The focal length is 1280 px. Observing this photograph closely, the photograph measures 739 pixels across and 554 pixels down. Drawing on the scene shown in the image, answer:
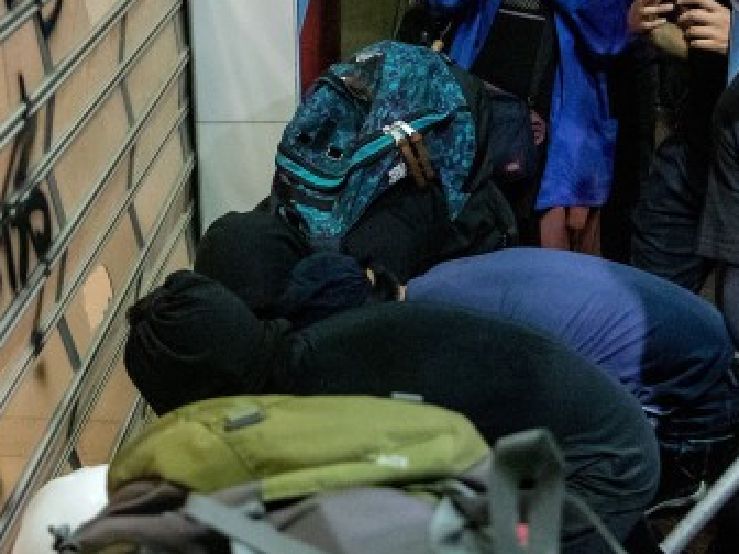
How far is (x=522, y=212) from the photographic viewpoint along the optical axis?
15.8 ft

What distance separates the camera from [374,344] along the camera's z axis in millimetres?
2674

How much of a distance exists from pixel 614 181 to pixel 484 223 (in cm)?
106

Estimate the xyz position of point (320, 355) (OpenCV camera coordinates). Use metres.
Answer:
(-0.10, 0.16, 2.67)

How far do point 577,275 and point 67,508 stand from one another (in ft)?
4.53

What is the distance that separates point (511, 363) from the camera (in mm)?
2639

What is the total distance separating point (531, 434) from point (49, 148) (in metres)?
2.06

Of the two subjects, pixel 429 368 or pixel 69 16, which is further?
pixel 69 16

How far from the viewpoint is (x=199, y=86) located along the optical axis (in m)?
4.90

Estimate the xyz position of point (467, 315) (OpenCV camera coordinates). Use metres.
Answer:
(0.21, 0.08, 2.68)

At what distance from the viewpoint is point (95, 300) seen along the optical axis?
3848 mm

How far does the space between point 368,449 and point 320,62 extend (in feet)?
12.4

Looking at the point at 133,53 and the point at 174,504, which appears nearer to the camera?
the point at 174,504

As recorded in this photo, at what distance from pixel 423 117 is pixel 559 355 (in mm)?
1492

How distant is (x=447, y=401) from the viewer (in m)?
2.60

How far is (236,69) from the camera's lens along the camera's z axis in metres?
4.85

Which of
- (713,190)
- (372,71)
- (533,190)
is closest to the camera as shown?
(713,190)

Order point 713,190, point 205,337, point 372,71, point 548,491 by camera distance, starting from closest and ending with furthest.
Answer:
point 548,491 → point 205,337 → point 713,190 → point 372,71

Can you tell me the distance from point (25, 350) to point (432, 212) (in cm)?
134

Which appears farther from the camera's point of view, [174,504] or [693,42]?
[693,42]

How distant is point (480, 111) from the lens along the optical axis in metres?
4.16

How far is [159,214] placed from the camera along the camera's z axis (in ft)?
15.0

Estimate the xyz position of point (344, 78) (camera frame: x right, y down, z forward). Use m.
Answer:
(-0.08, -0.61, 4.02)
